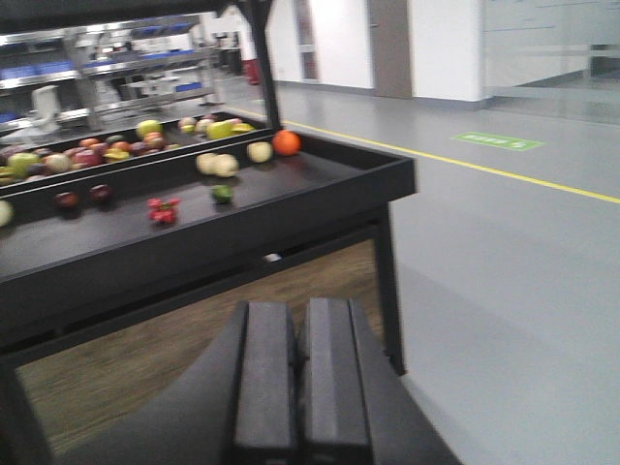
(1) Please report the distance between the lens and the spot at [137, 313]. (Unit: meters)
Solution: approximately 1.08 metres
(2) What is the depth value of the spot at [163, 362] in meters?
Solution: approximately 1.15 metres
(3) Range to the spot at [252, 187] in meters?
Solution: approximately 1.43 metres
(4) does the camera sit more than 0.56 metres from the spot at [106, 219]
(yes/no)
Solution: yes
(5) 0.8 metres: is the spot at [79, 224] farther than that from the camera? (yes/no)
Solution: yes
